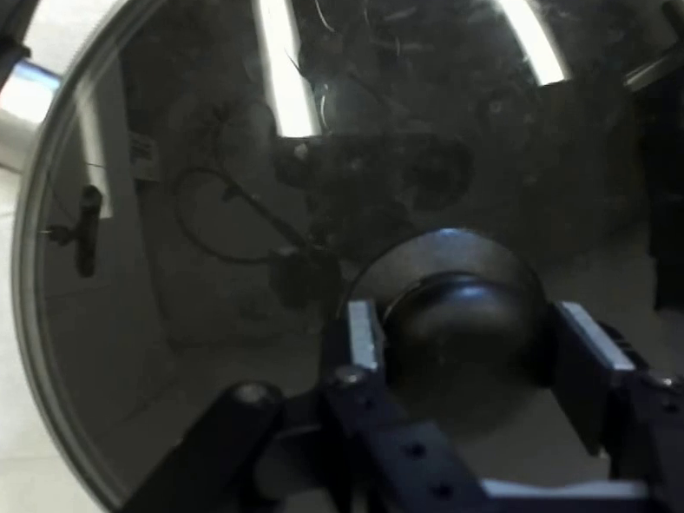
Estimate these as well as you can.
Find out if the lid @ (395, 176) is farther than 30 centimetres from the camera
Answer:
no
